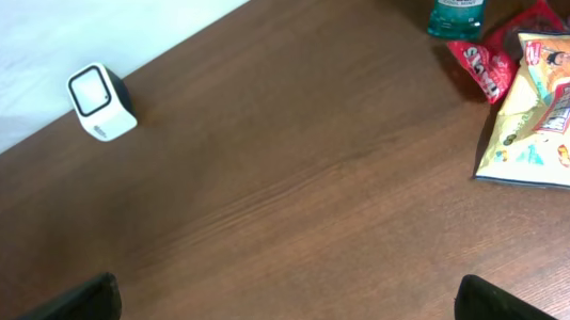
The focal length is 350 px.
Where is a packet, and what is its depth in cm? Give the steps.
Location: (487, 60)
Opposite edges: (471, 73), (552, 11)
Span in pixels = √((552 - 471)² + (73 - 11)²) = 102 px
True span ≈ 14.0 cm
Depth = focal length × true span / span in pixels = 350 × 14.0 / 102 = 48.0 cm
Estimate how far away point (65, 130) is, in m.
0.751
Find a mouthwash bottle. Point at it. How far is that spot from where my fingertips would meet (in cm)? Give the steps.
Where the fingertips would meet: pixel (285, 292), depth ≈ 9.5 cm
Mouthwash bottle: pixel (454, 20), depth ≈ 50.3 cm
Forward = object depth - fingertip depth = 50.3 - 9.5 = 40.8 cm
Right of the fingertips ≈ 24.6 cm
Down from the fingertips ≈ -24.6 cm
Total distance = √(forward² + right² + down²) = √(40.8² + 24.6² + (-24.6)²) = 53.6 cm
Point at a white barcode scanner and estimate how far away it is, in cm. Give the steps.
Location: (98, 92)
Opposite edges: (84, 68), (118, 136)
Span in pixels = √((118 - 84)² + (136 - 68)²) = 76 px
True span ≈ 14.0 cm
Depth = focal length × true span / span in pixels = 350 × 14.0 / 76 = 64.5 cm
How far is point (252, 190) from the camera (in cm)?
57.1
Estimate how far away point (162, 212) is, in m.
0.607
